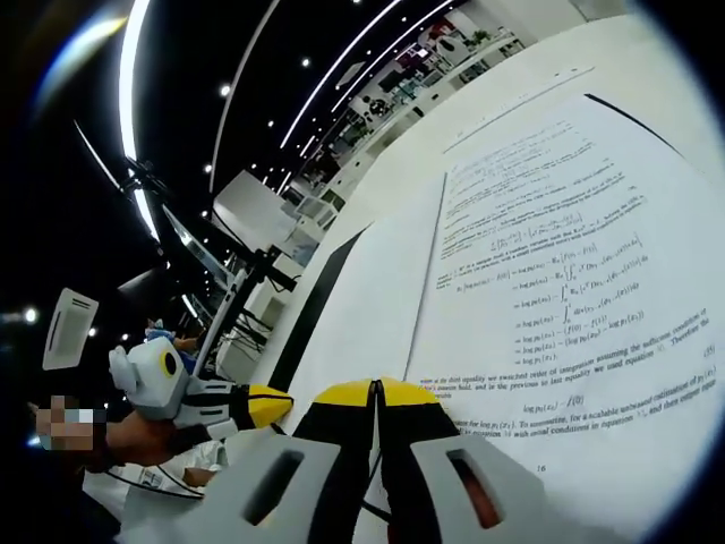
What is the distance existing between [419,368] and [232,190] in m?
5.096

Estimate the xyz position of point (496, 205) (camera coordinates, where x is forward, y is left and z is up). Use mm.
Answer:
(140, -84, 48)

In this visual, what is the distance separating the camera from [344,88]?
432.8cm

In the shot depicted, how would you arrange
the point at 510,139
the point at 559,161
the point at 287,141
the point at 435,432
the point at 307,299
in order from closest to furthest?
the point at 435,432 → the point at 559,161 → the point at 510,139 → the point at 307,299 → the point at 287,141

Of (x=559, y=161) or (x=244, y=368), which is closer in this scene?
(x=559, y=161)

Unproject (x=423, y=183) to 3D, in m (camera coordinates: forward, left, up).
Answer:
(0.306, -0.071, 0.130)

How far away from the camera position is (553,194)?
101mm

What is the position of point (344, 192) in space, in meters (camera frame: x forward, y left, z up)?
(2.762, 0.321, 1.034)

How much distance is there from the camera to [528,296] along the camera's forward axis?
88 millimetres

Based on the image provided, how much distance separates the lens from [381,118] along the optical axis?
4456mm

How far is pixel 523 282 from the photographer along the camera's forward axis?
0.307ft

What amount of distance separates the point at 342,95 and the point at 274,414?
20.031ft

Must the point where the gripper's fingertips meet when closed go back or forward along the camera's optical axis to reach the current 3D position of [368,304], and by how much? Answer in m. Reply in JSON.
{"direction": "forward", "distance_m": 0.084}

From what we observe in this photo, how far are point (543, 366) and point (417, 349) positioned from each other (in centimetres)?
7.1

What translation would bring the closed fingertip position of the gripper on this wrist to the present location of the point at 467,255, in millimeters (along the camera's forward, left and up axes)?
(13, -55, 75)

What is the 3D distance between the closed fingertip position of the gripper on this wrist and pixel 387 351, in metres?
0.026

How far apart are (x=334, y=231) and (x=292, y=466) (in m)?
0.579

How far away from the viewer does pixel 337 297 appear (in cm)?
29.2

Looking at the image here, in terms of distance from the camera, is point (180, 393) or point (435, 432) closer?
point (435, 432)

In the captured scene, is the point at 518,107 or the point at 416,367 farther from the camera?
the point at 518,107

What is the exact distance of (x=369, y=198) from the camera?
20.29 inches

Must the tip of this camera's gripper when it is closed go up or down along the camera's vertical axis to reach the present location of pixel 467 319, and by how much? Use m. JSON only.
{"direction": "up", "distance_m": 0.041}

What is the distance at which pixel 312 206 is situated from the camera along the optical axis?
123.62 inches

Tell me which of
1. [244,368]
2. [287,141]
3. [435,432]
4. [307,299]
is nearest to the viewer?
[435,432]

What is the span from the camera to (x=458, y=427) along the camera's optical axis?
3.05 inches

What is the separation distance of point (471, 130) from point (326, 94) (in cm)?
583.6

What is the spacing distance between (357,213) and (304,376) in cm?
38.6
